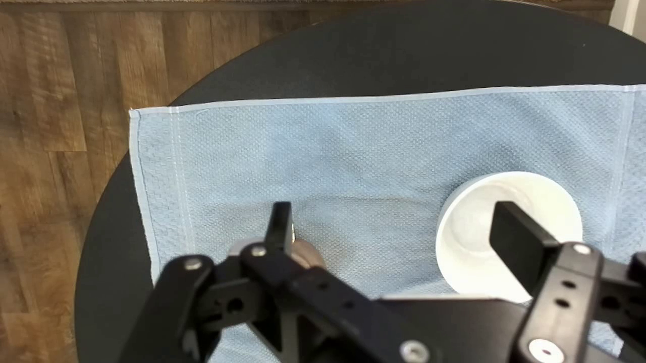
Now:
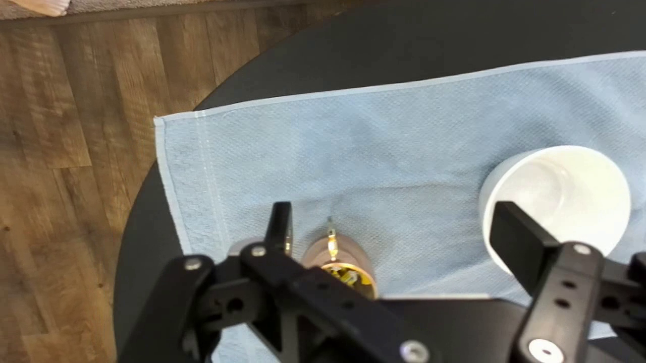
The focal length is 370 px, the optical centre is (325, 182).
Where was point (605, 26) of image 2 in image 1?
[574, 58]
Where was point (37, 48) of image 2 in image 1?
[44, 32]
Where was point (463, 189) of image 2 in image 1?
[425, 206]
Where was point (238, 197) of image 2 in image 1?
[205, 194]
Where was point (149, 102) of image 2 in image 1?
[148, 94]
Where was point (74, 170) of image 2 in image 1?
[69, 154]
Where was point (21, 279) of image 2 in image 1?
[7, 256]
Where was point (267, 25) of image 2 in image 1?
[270, 29]
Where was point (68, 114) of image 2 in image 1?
[69, 99]
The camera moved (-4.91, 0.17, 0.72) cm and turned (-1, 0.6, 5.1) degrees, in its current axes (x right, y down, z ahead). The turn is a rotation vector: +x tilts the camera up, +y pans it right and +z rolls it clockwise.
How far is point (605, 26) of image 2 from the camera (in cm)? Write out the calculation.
Match in image 1: (574, 58)
Lens distortion: small
Corrected for the turn = (574, 58) rotated by (1, -0.6, -5.1) degrees = (558, 30)
Shift in x = 558 - 605 = -47 px
Pixels from centre = 558 - 325 = 233 px
Depth = (focal length × move right - pixels from centre × move ahead) / shift = (370 × (-4.91) - 233 × 0.72) / (-47) = (-1816.7 - 167.76) / (-47) = -1984.46 / (-47) = 42.2 cm
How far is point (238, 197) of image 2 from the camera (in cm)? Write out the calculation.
Match in image 1: (205, 194)
Lens distortion: small
Corrected for the turn = (205, 194) rotated by (1, -0.6, -5.1) degrees = (202, 198)
Shift in x = 202 - 238 = -36 px
Pixels from centre = 202 - 325 = -123 px
Depth = (focal length × move right - pixels from centre × move ahead) / shift = (370 × (-4.91) - (-123) × 0.72) / (-36) = (-1816.7 - (-88.56)) / (-36) = -1728.14 / (-36) = 48.0 cm
